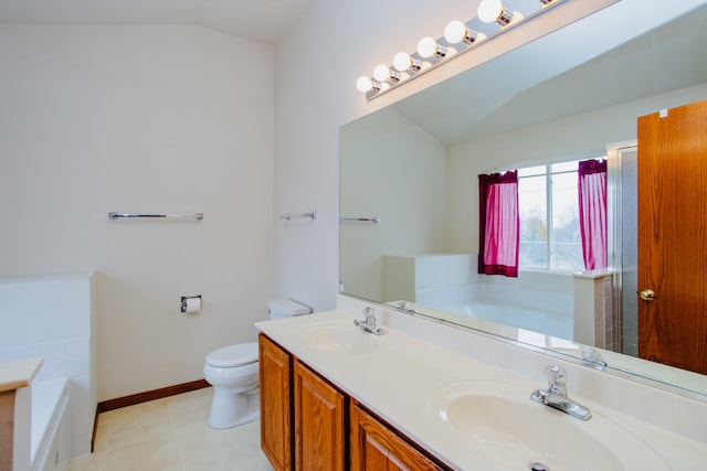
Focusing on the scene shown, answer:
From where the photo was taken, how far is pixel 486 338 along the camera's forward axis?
1.23 m

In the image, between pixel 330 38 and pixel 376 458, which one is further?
pixel 330 38

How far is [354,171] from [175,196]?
5.02 feet

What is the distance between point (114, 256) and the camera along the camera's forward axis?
2.48 meters

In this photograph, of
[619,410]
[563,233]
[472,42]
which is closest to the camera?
[619,410]

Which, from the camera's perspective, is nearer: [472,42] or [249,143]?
[472,42]

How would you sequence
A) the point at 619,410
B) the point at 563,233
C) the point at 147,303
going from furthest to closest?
the point at 147,303, the point at 563,233, the point at 619,410

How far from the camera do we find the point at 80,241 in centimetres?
236

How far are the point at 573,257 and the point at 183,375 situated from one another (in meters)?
2.82

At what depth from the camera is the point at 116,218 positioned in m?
2.48

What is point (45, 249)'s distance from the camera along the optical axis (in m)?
2.27

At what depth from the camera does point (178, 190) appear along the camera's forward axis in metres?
2.69

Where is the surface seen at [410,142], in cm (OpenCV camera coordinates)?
(28, -45, 170)

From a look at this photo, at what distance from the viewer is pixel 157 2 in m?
2.25

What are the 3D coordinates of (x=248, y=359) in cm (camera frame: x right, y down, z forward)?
(-69, 81, 226)

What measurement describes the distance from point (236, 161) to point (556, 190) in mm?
2486

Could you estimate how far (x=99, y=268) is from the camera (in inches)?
95.7

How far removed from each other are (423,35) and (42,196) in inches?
99.6

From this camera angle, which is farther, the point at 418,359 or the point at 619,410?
the point at 418,359

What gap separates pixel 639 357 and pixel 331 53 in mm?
2160

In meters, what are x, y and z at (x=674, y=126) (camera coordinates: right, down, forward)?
(0.79, -0.27, 0.86)

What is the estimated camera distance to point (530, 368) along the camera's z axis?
1085mm

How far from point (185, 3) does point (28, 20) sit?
3.10ft
